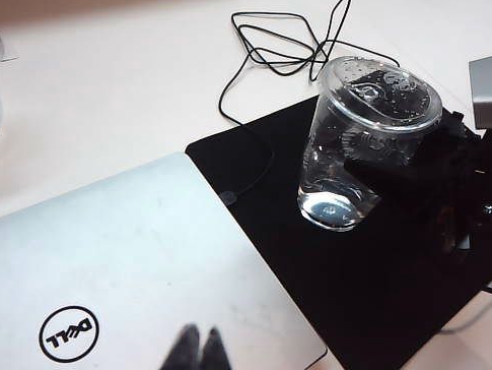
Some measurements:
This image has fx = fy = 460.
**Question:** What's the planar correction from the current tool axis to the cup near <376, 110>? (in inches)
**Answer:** right 4.1, down 2.3

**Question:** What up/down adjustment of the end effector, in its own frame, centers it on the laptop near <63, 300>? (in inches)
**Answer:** down 7.2

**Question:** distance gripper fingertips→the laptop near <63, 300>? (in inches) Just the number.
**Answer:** 11.5

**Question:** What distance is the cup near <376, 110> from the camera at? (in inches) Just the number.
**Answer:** 13.8

